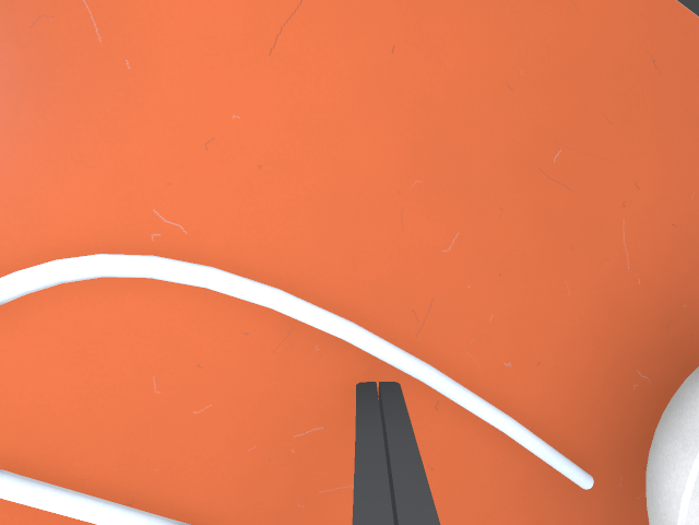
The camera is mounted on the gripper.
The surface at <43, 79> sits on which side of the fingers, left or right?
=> Left
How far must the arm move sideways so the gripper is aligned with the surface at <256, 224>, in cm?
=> Left: 2.9 centimetres
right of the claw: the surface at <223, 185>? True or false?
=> False
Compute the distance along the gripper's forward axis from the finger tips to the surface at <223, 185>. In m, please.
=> 0.014 metres
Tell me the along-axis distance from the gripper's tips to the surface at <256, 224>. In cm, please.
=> 1.2 centimetres
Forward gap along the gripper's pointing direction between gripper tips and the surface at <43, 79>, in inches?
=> 0.6 inches
